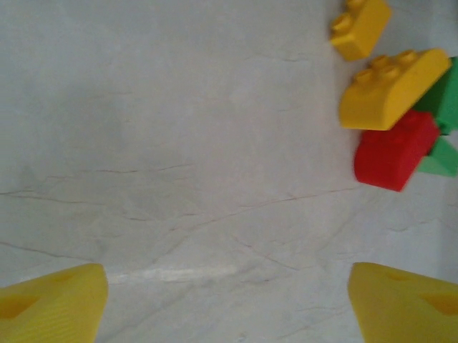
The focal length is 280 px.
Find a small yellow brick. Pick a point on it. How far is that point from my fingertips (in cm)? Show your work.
Where the fingertips would meet: pixel (227, 278), depth ≈ 9.3 cm
Small yellow brick: pixel (360, 27), depth ≈ 15.1 cm
Ahead = object depth - fingertip depth = 15.1 - 9.3 = 5.8 cm
Right of the fingertips ≈ 7.3 cm
Down from the fingertips ≈ -11.4 cm
Distance = √(ahead² + right² + down²) = √(5.8² + 7.3² + (-11.4)²) = 14.7 cm
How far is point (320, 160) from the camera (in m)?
0.177
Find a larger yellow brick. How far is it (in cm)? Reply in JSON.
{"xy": [391, 85], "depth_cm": 14.8}
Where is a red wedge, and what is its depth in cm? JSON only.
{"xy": [393, 150], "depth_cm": 16.7}
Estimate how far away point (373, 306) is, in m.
0.080
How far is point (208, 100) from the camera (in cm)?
13.7
